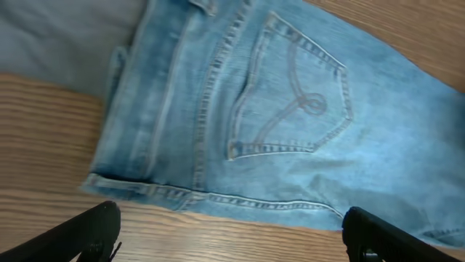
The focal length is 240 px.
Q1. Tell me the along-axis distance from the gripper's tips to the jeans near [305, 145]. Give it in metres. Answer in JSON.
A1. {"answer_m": 0.185}

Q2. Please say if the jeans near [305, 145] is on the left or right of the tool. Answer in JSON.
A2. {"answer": "right"}

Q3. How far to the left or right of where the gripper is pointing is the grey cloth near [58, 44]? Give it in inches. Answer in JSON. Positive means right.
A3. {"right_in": -6.0}

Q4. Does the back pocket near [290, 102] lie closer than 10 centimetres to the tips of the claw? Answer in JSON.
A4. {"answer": false}

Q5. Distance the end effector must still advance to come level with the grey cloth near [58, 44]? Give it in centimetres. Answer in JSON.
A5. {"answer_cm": 14.4}

